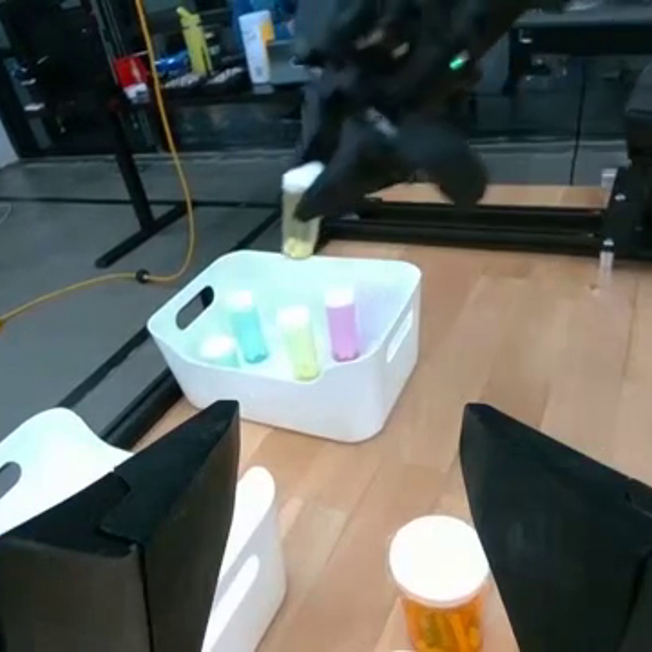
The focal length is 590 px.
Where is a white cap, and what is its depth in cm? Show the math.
Location: (437, 562)
Endpoints: (439, 517), (439, 607)
Span in pixels = 607 - 517 = 90 px
Real span ≈ 4.3 cm
Distance = focal length * real span / span in pixels = 590 * 4.3 / 90 = 28.2 cm
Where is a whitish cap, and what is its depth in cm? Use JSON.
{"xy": [301, 174], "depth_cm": 40.5}
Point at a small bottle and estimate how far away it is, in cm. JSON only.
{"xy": [292, 316], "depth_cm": 48.0}
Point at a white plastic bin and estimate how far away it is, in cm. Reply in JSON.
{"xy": [334, 406], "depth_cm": 42.1}
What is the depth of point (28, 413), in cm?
203.5
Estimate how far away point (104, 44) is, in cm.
233.3
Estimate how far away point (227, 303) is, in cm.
54.5
